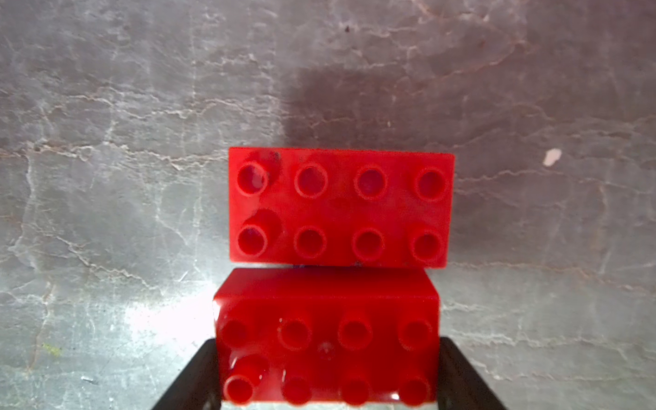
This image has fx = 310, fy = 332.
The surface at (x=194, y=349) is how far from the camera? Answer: The surface at (x=194, y=349) has a depth from the camera of 14.2 cm.
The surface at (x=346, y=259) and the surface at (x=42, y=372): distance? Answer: The distance separating the surface at (x=346, y=259) and the surface at (x=42, y=372) is roughly 15.4 cm.
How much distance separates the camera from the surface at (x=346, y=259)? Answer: The depth of the surface at (x=346, y=259) is 8.9 cm.
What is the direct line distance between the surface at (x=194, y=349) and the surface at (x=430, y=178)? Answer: The direct distance between the surface at (x=194, y=349) and the surface at (x=430, y=178) works out to 12.2 cm.
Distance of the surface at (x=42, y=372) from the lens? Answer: The range from the camera to the surface at (x=42, y=372) is 14.5 cm.
